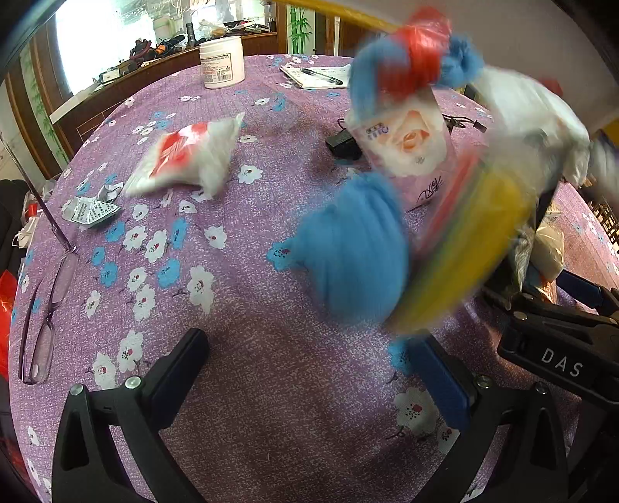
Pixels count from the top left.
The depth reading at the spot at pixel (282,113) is 9.9 in.
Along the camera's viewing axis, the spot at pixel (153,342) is 4.2 in out.
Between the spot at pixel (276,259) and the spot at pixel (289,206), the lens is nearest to the spot at pixel (276,259).
